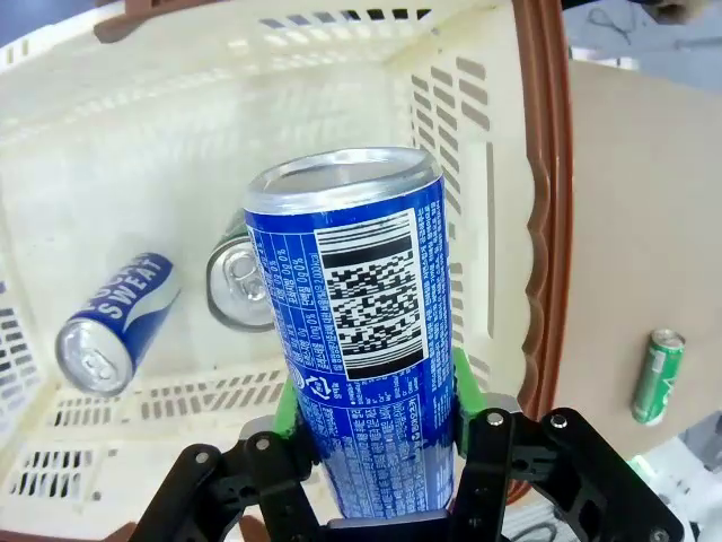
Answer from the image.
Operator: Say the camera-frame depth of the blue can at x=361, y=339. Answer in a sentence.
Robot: It's about 4.0 inches away.
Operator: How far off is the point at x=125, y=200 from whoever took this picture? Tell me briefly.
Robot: 11.4 inches from the camera.
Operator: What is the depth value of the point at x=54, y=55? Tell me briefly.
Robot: Estimated at 4.1 inches.
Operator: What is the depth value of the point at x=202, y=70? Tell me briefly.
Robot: Maybe 8.9 inches.
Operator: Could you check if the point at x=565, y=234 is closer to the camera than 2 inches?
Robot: nope
